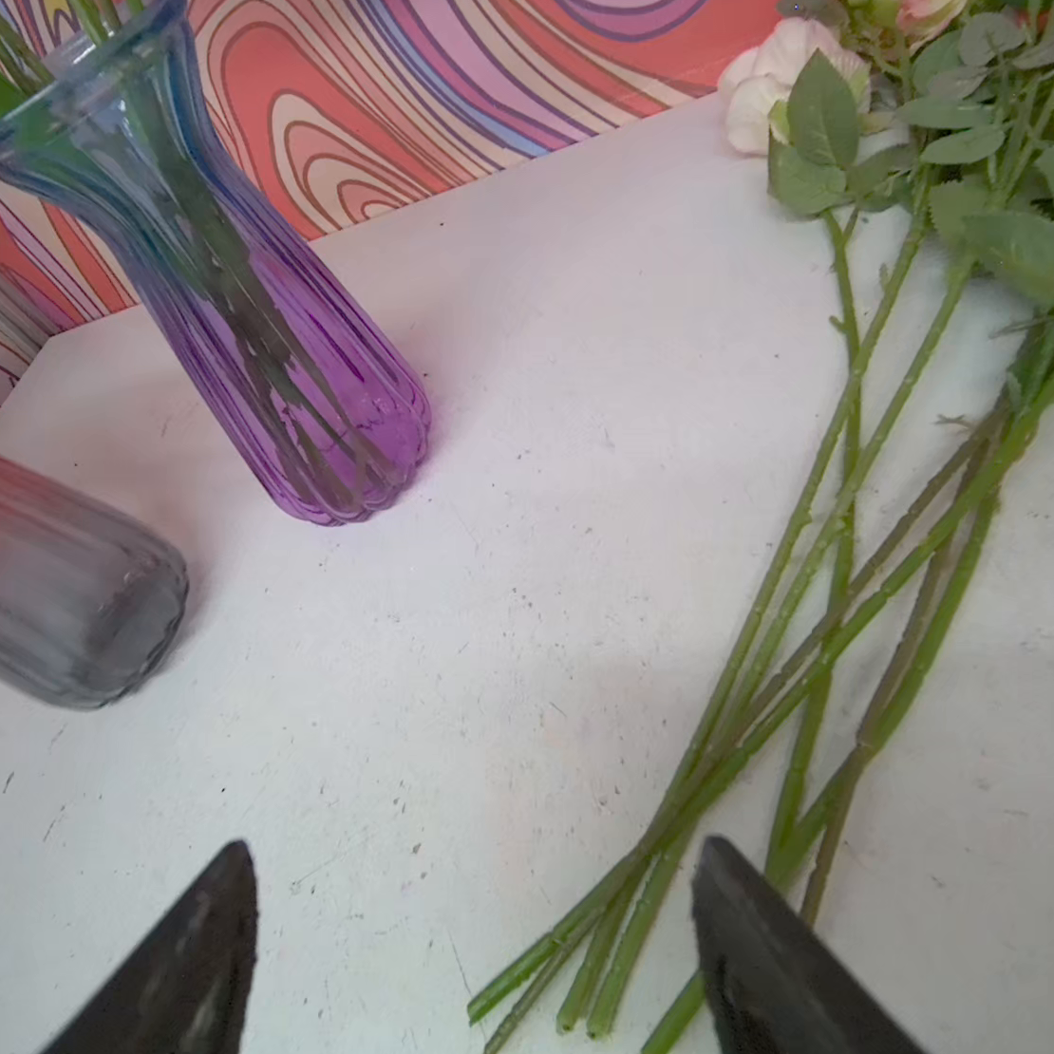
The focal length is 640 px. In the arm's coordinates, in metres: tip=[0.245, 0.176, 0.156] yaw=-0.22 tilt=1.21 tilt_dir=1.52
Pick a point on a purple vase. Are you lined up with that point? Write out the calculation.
Purple vase: at (111, 145)
Spot straight below the gripper: (649, 982)
Gap right in the image ≈ -0.102 m
Gap up in the image ≈ 0.211 m
Image right, in the arm's axes = (cos(yaw), sin(yaw)) = (cos(-0.22), sin(-0.22)) = (0.976, -0.218)
Image up, in the arm's axes = (-sin(yaw), cos(yaw)) = (0.218, 0.976)
Move = gap right × image right + gap up × image up = -0.102 × (0.976, -0.218) + 0.211 × (0.218, 0.976) = (-0.054, 0.228) m
Goal = tip + move = (0.245, 0.176) + (-0.054, 0.228) = (0.191, 0.404) m
Length of the move = √((-0.054)² + 0.228²) = 0.234 m
Lined up (within 0.02 m)? 0.234 ≥ 0.02, so no
